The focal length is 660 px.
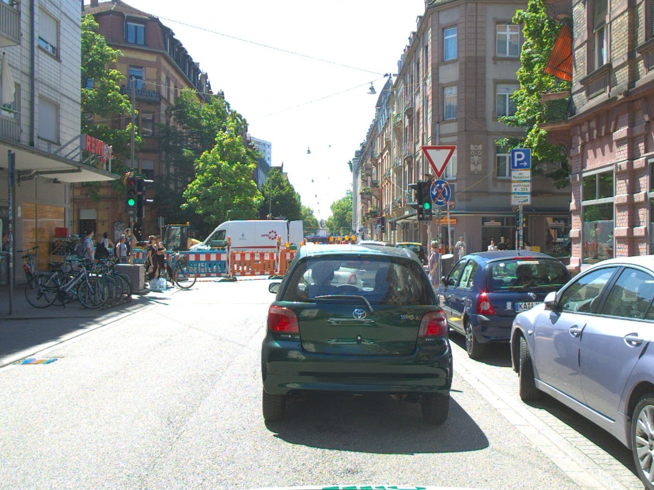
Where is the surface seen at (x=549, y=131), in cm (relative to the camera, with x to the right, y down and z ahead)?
(632, -307, 1859)

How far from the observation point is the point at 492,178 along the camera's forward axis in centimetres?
3994

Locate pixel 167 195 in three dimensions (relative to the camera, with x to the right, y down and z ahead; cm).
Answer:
(-1332, -394, 5546)

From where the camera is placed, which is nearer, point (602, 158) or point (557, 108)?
point (602, 158)

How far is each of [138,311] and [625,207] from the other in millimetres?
11219

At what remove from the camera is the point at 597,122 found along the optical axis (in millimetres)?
15949

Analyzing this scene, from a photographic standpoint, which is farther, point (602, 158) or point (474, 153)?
point (474, 153)

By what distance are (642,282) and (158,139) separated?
49.7 meters

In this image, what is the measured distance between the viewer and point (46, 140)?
21748 mm

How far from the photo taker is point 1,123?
16.9 meters

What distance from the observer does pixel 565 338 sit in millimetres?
5578

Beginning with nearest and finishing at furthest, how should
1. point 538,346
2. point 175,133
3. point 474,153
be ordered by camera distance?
point 538,346, point 474,153, point 175,133

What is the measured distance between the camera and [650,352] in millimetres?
4264

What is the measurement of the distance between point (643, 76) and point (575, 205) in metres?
4.27

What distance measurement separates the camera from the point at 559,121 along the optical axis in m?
18.3

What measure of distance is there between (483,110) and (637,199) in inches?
1057

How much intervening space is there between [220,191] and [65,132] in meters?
22.5

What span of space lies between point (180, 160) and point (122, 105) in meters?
6.11

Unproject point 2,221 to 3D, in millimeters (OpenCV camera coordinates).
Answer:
(-9601, -655, 19691)

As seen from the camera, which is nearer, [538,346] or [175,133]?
[538,346]

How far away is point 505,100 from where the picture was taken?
40.2 m

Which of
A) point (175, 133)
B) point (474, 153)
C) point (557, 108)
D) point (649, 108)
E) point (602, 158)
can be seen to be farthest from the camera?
point (175, 133)

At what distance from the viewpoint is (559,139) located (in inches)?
725
